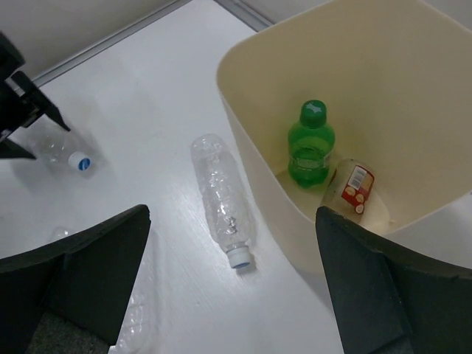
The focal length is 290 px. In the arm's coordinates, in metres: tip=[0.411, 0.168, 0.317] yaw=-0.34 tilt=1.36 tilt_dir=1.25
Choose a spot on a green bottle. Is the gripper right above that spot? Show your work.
Green bottle: pixel (310, 136)
Spot straight below the gripper: (257, 287)
Error right in the picture ≈ 0.074 m
Error up in the picture ≈ 0.157 m
Picture right, in the arm's axes = (cos(yaw), sin(yaw)) = (cos(-0.34), sin(-0.34)) = (0.943, -0.333)
Picture up, in the arm's axes = (-sin(yaw), cos(yaw)) = (0.333, 0.943)
Move = error right × picture right + error up × picture up = 0.074 × (0.943, -0.333) + 0.157 × (0.333, 0.943) = (0.122, 0.123) m
Goal = tip + move = (0.411, 0.168) + (0.122, 0.123) = (0.533, 0.291) m
Length of the move = √(0.122² + 0.123²) = 0.173 m
Lined up (within 0.02 m)? 0.173 ≥ 0.02, so no
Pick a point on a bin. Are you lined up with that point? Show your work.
Bin: pixel (387, 63)
Spot straight below the gripper: (257, 287)
Error right in the picture ≈ 0.152 m
Error up in the picture ≈ 0.199 m
Picture right, in the arm's axes = (cos(yaw), sin(yaw)) = (cos(-0.34), sin(-0.34)) = (0.943, -0.333)
Picture up, in the arm's axes = (-sin(yaw), cos(yaw)) = (0.333, 0.943)
Move = error right × picture right + error up × picture up = 0.152 × (0.943, -0.333) + 0.199 × (0.333, 0.943) = (0.210, 0.137) m
Goal = tip + move = (0.411, 0.168) + (0.210, 0.137) = (0.621, 0.305) m
Length of the move = √(0.210² + 0.137²) = 0.251 m
Lined up (within 0.02 m)? 0.251 ≥ 0.02, so no
